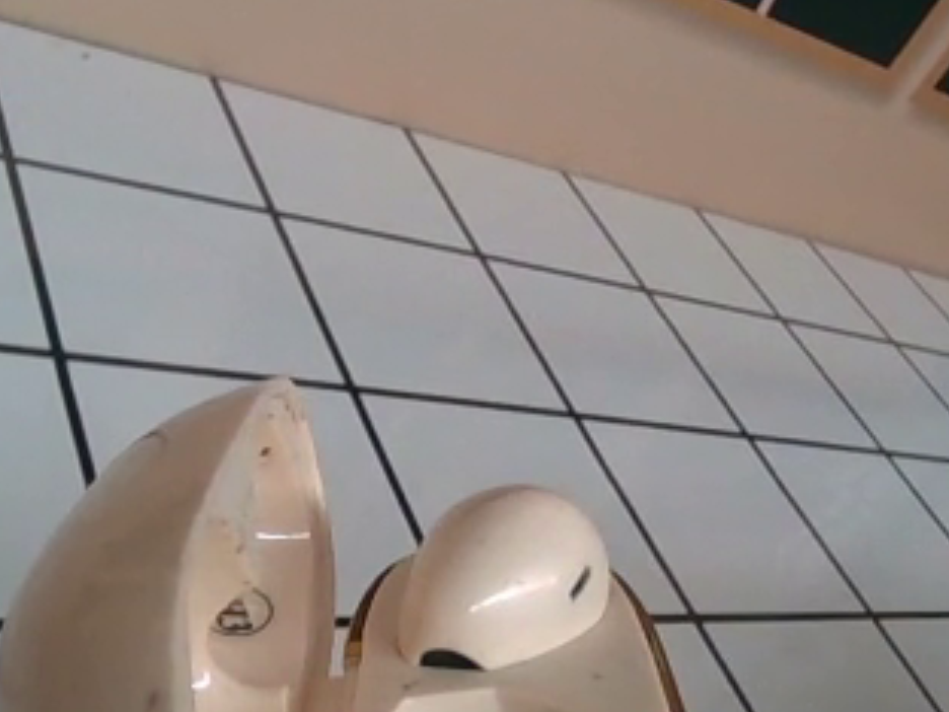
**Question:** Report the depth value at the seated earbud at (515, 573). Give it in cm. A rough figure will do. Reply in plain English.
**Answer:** Looking through the camera, the seated earbud at (515, 573) is about 8 cm away.

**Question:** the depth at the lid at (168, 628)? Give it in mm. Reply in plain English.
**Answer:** In this image, the depth of the lid at (168, 628) is roughly 74 mm.

